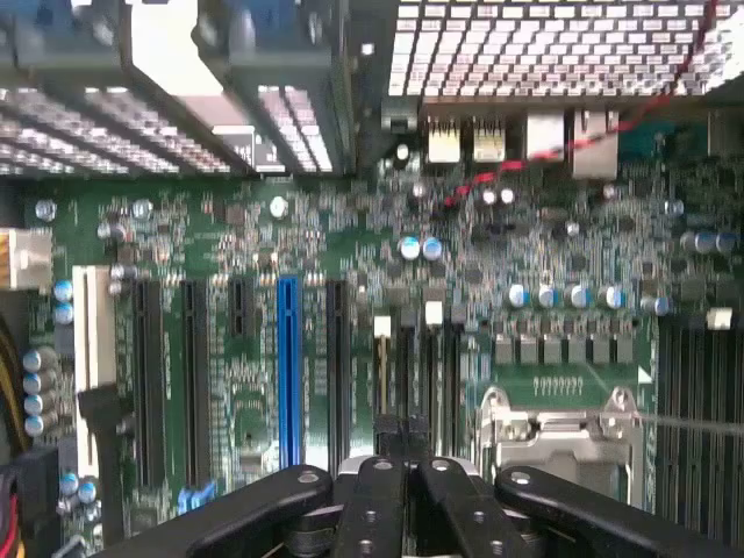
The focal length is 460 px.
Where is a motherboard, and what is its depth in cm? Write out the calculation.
Position in the image: (277, 313)
Endpoints: (58, 358), (732, 312)
Size in pixels = sqrt((732 - 58)**2 + (358 - 312)**2) = 676 px
Actual size ~ 28.4 cm
Distance = focal length * actual size / size in pixels = 460 * 28.4 / 676 = 19.3 cm
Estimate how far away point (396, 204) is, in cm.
19.8
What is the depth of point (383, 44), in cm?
11.9
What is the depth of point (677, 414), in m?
0.199
